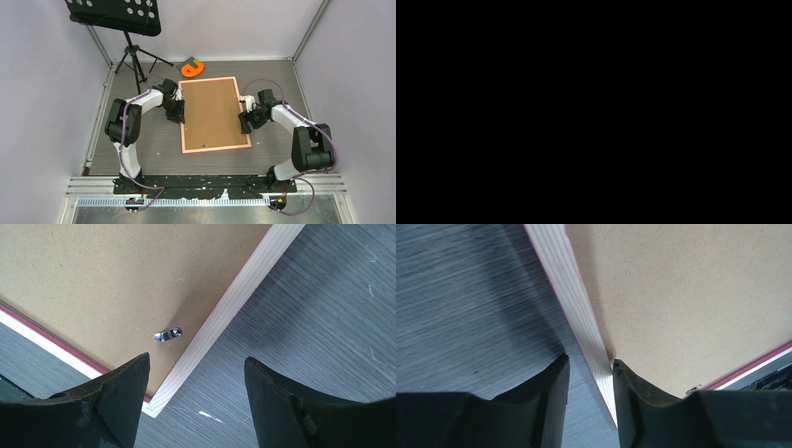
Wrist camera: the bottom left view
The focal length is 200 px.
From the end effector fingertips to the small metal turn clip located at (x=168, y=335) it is 3.0 cm.
